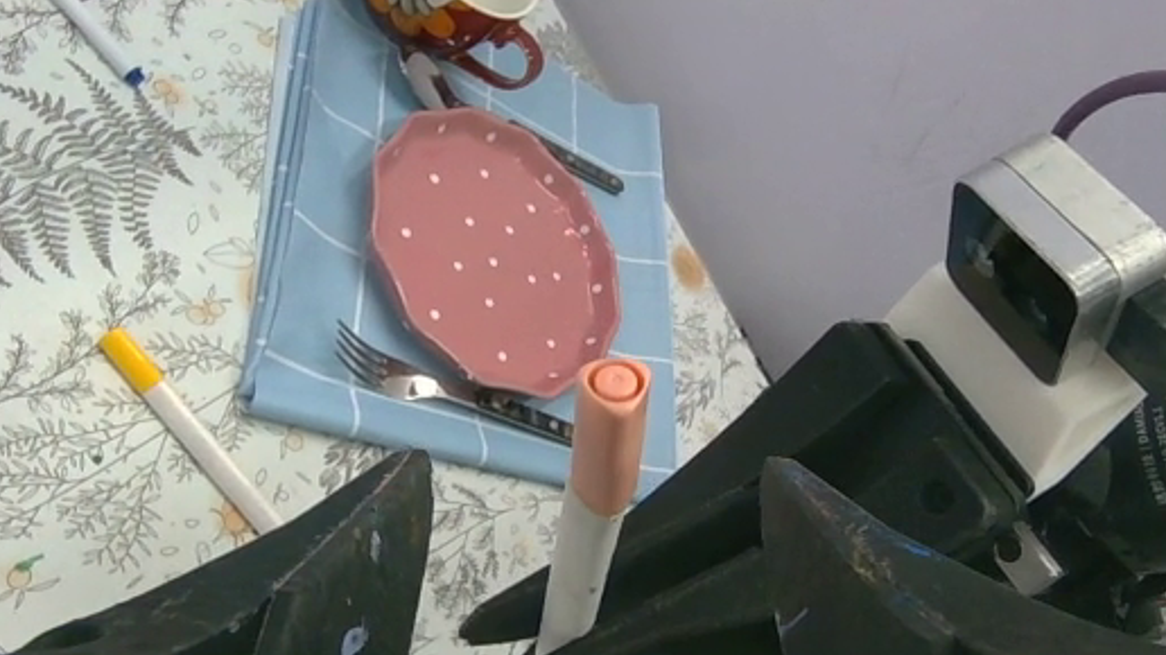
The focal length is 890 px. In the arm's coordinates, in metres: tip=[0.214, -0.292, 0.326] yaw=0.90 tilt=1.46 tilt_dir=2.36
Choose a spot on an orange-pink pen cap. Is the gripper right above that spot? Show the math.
Orange-pink pen cap: at (611, 394)
Going straight down, the gripper lands at: (593, 474)
Offset right in the image ≈ -0.004 m
Offset up in the image ≈ 0.010 m
Image right, in the arm's axes = (cos(yaw), sin(yaw)) = (cos(0.90), sin(0.90)) = (0.622, 0.783)
Image up, in the arm's axes = (-sin(yaw), cos(yaw)) = (-0.783, 0.622)
Move = offset right × image right + offset up × image up = -0.004 × (0.622, 0.783) + 0.010 × (-0.783, 0.622) = (-0.010, 0.003) m
New position = tip + move = (0.214, -0.292) + (-0.010, 0.003) = (0.204, -0.289) m
Length of the move = √((-0.010)² + 0.003²) = 0.010 m
Lined up (within 0.02 m)? 0.010 < 0.02, so yes
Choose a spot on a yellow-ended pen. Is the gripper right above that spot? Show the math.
Yellow-ended pen: at (134, 364)
Going straight down, the gripper lands at: (593, 474)
Offset right in the image ≈ -0.008 m
Offset up in the image ≈ 0.138 m
Image right, in the arm's axes = (cos(yaw), sin(yaw)) = (cos(0.90), sin(0.90)) = (0.622, 0.783)
Image up, in the arm's axes = (-sin(yaw), cos(yaw)) = (-0.783, 0.622)
Move = offset right × image right + offset up × image up = -0.008 × (0.622, 0.783) + 0.138 × (-0.783, 0.622) = (-0.113, 0.080) m
New position = tip + move = (0.214, -0.292) + (-0.113, 0.080) = (0.101, -0.212) m
Length of the move = √((-0.113)² + 0.080²) = 0.138 m
Lined up (within 0.02 m)? 0.138 ≥ 0.02, so no
